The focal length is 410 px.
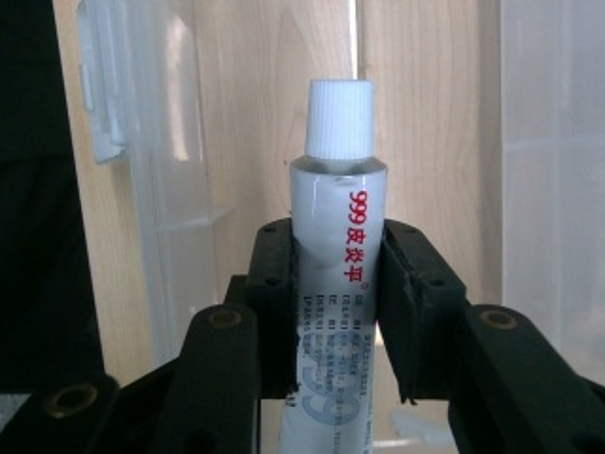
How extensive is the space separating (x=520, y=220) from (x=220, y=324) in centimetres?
23.6

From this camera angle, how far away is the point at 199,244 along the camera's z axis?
0.246 meters

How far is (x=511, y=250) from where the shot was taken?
25.5 cm

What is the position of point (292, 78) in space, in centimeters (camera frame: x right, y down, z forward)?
(-0.6, -8.6, 23.6)

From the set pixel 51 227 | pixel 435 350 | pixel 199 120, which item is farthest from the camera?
pixel 51 227

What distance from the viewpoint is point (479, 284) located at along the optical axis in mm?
256

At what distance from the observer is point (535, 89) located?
24.6 cm

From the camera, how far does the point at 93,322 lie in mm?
329

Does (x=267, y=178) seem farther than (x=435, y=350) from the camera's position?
Yes

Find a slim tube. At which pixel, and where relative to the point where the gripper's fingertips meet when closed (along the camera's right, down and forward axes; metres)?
(337, 263), offset (0.000, 0.002, -0.021)

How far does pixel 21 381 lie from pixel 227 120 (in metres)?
0.269

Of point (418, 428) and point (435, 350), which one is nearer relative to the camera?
point (435, 350)

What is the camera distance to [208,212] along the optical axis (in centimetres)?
24.4

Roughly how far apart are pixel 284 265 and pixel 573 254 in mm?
246

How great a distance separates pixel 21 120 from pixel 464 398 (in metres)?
0.270

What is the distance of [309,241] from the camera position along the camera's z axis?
0.303 feet

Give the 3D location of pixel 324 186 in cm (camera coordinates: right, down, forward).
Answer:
(0.5, -0.9, 8.8)

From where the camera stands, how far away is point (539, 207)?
0.830ft
